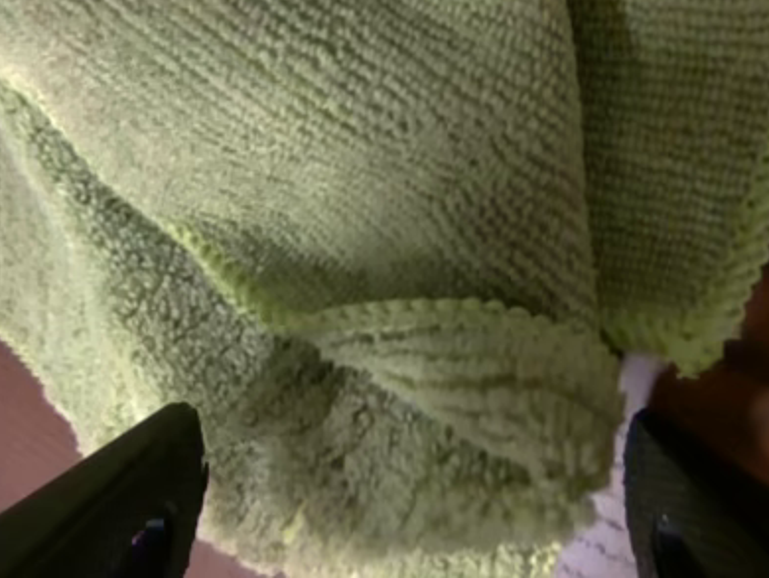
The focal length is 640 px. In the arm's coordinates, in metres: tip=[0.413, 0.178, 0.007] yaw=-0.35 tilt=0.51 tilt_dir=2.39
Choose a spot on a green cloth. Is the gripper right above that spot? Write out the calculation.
Green cloth: at (344, 125)
Going straight down, the gripper lands at: (409, 455)
Offset right in the picture ≈ -0.004 m
Offset up in the picture ≈ 0.049 m
Picture right, in the arm's axes = (cos(yaw), sin(yaw)) = (cos(-0.35), sin(-0.35)) = (0.939, -0.343)
Picture up, in the arm's axes = (-sin(yaw), cos(yaw)) = (0.343, 0.939)
Move = offset right × picture right + offset up × picture up = -0.004 × (0.939, -0.343) + 0.049 × (0.343, 0.939) = (0.013, 0.047) m
Goal = tip + move = (0.413, 0.178) + (0.013, 0.047) = (0.426, 0.225) m
Length of the move = √(0.013² + 0.047²) = 0.049 m
Lined up (within 0.02 m)? 0.049 ≥ 0.02, so no
